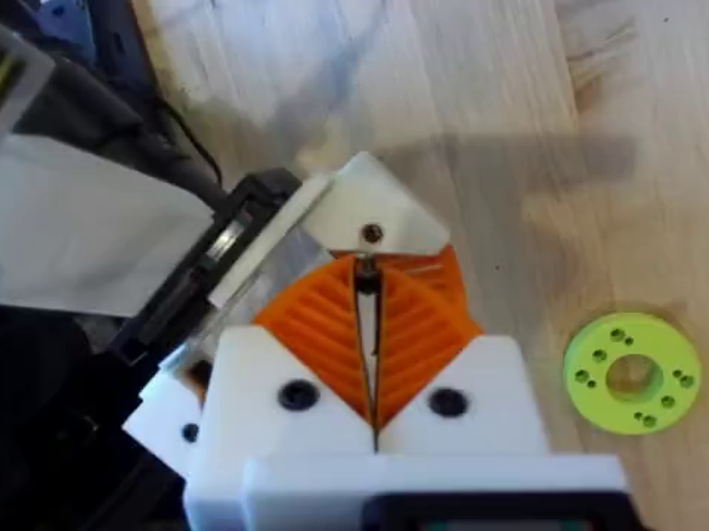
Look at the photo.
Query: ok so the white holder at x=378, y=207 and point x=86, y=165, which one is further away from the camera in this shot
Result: white holder at x=378, y=207
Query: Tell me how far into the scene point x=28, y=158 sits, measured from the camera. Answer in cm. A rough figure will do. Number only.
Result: 15
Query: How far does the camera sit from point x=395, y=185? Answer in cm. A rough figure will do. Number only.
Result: 22
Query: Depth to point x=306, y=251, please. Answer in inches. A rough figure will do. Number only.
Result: 16
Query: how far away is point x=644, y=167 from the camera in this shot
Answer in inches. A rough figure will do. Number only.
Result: 14
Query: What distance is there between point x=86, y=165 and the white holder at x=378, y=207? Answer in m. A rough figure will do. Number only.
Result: 0.11
